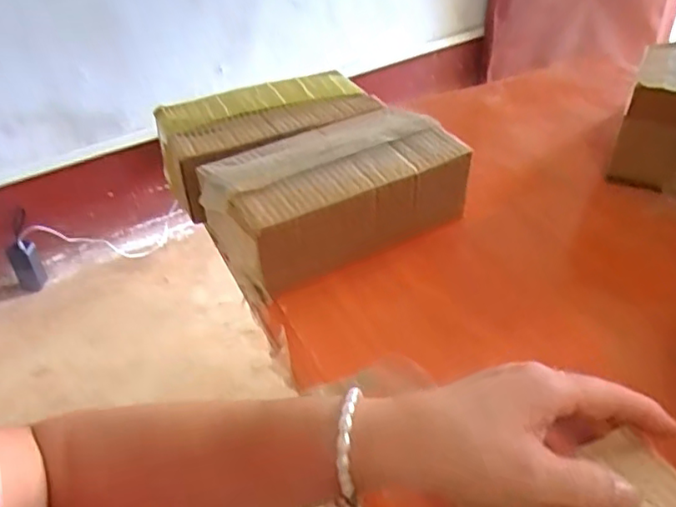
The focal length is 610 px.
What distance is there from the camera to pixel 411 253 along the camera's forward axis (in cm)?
52.3

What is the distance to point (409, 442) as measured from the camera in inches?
10.56

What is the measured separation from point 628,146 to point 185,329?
1.217 m

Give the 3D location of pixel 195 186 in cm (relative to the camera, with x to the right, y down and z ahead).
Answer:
(-11.7, -5.5, 49.8)

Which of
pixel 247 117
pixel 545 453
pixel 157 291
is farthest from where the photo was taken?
pixel 157 291

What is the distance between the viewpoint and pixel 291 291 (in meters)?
0.483

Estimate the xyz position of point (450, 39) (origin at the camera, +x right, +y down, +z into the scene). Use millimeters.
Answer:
(379, -722, 2048)

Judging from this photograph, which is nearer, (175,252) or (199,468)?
(199,468)

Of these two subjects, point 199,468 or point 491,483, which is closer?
point 491,483

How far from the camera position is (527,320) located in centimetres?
54.8

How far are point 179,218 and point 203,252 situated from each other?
0.301 m

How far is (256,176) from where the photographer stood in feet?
1.609

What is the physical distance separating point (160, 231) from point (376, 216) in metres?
1.414

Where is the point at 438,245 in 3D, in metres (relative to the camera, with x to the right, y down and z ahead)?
(0.088, -0.007, 0.530)

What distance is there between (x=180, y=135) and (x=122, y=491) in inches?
13.49

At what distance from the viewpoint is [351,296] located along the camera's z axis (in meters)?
0.509

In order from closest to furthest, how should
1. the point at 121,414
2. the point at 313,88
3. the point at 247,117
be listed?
the point at 121,414
the point at 247,117
the point at 313,88

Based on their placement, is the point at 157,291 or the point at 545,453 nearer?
the point at 545,453

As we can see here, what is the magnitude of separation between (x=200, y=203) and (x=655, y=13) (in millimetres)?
2205

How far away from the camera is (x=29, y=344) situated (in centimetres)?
154.0

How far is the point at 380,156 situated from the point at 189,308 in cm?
114.0

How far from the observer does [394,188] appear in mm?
481

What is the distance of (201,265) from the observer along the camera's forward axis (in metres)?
1.546
